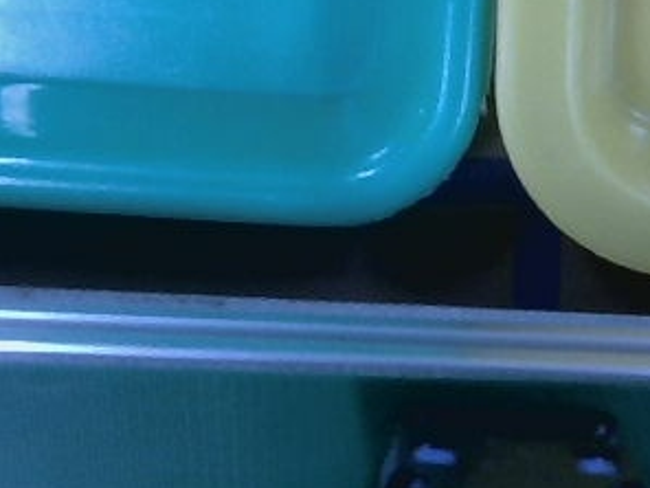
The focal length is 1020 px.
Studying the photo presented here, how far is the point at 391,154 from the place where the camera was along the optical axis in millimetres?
188

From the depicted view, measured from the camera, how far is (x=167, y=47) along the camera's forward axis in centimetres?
20.9

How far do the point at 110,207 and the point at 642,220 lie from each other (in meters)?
0.10

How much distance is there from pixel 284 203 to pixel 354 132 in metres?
0.02

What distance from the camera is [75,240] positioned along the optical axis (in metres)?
0.21

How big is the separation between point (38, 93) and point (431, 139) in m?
0.08

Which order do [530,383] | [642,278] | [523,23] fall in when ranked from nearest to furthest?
[530,383], [523,23], [642,278]

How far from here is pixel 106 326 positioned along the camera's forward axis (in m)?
0.16

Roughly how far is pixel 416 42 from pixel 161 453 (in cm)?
8.6

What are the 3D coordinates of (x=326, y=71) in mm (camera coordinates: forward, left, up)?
(207, 0, 35)

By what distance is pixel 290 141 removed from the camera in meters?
0.20

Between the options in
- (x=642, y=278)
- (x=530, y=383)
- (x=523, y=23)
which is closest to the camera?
(x=530, y=383)

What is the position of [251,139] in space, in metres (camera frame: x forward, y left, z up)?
(0.197, 0.014, 0.020)

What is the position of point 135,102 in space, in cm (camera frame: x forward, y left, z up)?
(20.8, 3.8, 2.8)

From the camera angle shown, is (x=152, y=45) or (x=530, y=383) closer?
(x=530, y=383)

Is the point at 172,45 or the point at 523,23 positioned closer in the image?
the point at 523,23

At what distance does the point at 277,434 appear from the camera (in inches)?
6.19

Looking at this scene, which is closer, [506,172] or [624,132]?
[624,132]

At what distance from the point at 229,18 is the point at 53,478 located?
0.311 feet

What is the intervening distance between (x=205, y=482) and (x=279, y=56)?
8.9 cm

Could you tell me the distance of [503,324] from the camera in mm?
163

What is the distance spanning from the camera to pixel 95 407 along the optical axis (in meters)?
0.16

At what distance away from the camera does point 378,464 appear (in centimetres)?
15.7
